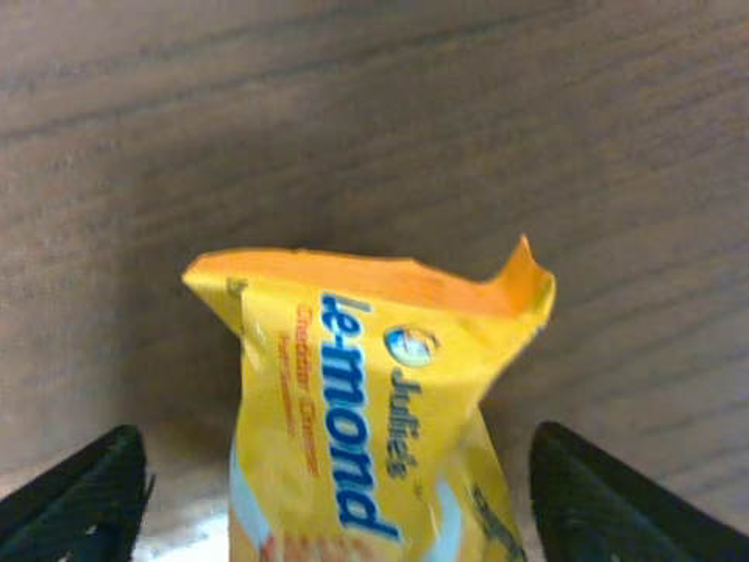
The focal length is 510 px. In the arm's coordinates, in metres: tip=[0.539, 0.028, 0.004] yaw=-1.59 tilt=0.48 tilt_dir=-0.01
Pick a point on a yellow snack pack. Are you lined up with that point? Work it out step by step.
Yellow snack pack: at (383, 341)
Where the gripper would land: (329, 464)
Error right in the image: about 0.008 m
Error up in the image: about 0.024 m
Image right, in the arm's axes = (cos(yaw), sin(yaw)) = (cos(-1.59), sin(-1.59)) = (-0.019, -1.000)
Image up, in the arm's axes = (-sin(yaw), cos(yaw)) = (1.000, -0.019)
Move = error right * image right + error up * image up = 0.008 * (-0.019, -1.000) + 0.024 * (1.000, -0.019) = (0.024, -0.008) m
Target = tip + move = (0.539, 0.028) + (0.024, -0.008) = (0.563, 0.020) m
Distance to move = sqrt(0.024^2 + (-0.008)^2) = 0.025 m
Lined up (within 0.02 m)? 0.025 >= 0.02, so no
